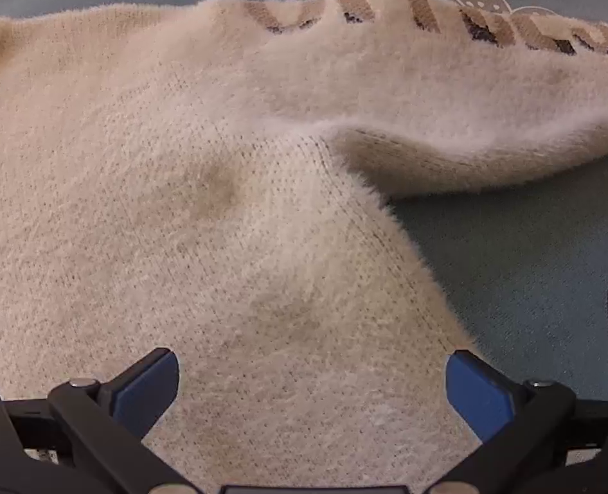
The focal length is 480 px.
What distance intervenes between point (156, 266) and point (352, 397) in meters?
0.10

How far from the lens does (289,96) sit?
0.845 ft

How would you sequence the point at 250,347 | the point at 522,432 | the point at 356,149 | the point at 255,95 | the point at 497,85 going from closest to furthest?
1. the point at 522,432
2. the point at 250,347
3. the point at 356,149
4. the point at 255,95
5. the point at 497,85

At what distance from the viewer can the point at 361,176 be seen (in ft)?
0.71

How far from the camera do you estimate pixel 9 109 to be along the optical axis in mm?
238

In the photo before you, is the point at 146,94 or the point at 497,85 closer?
the point at 146,94

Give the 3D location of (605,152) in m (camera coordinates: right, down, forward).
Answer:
(0.209, -0.066, 0.282)

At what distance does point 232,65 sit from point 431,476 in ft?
0.79

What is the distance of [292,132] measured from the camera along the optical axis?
234 millimetres

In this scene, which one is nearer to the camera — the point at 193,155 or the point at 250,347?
the point at 250,347

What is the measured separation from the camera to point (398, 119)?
26.0 centimetres

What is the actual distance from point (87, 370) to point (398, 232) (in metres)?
0.15

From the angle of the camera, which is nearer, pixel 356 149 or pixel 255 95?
pixel 356 149

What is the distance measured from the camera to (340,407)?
7.12 inches

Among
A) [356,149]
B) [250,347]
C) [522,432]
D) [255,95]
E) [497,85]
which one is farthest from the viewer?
[497,85]

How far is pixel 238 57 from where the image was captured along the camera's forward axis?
0.27 meters

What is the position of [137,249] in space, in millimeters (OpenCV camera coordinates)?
(-74, 1, 204)

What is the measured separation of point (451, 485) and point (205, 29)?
291 millimetres

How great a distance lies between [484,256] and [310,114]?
119mm

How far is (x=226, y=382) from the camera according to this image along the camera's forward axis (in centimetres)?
18.1

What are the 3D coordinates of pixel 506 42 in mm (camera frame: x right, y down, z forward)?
(155, -158, 321)

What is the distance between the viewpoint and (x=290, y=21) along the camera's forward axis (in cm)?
29.6

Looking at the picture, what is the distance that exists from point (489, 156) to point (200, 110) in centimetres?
15.9
